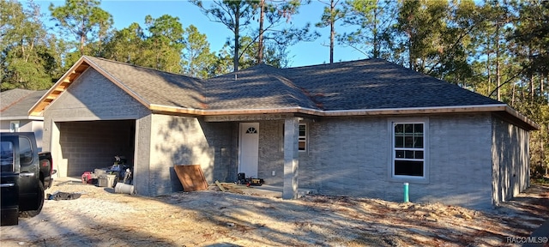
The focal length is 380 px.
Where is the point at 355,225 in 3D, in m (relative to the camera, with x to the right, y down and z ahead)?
(1.73, 2.19, 8.19)

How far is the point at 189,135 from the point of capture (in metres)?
13.0

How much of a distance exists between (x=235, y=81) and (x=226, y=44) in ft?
60.0

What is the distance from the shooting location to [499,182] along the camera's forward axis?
11344 mm

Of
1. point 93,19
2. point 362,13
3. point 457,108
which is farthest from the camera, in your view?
point 93,19

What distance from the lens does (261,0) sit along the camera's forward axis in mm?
31484

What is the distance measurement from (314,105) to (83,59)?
8154mm

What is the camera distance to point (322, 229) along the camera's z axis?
7.77m

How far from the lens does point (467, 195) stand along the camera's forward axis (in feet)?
34.5

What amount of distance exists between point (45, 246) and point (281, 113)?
7.17 m

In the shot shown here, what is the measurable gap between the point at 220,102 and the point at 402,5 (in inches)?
709

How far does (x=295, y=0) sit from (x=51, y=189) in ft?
80.0

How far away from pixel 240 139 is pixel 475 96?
8.24m

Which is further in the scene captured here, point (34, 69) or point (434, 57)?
point (34, 69)

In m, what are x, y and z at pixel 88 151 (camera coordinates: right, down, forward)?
(-8.08, 1.21, 16.64)

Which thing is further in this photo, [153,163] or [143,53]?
[143,53]

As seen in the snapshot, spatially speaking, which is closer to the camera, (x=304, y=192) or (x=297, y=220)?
(x=297, y=220)

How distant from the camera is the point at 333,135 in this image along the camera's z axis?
12.6 meters

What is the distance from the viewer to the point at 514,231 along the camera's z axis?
26.9 ft

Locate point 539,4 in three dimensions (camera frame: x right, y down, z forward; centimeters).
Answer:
(1202, -538, 1733)

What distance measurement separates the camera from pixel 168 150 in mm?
12266

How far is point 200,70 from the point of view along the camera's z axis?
4184 cm

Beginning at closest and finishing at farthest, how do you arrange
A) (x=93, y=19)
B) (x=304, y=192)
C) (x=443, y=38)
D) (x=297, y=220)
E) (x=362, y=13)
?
1. (x=297, y=220)
2. (x=304, y=192)
3. (x=443, y=38)
4. (x=362, y=13)
5. (x=93, y=19)
